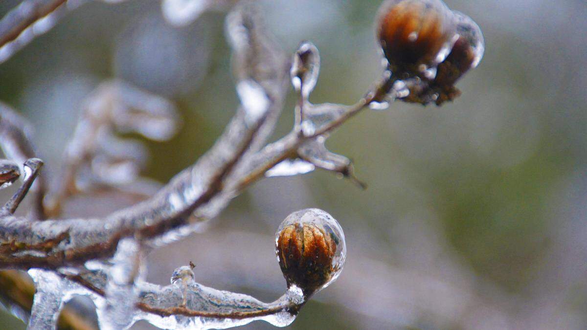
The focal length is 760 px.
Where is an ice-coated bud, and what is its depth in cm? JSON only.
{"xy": [458, 58], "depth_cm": 11.5}
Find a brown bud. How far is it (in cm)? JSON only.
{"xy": [310, 250], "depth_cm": 10.5}
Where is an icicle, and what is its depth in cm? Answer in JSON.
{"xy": [121, 286], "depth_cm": 9.7}
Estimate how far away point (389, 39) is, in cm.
11.2
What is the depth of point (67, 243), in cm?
9.9
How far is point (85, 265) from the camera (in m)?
0.101
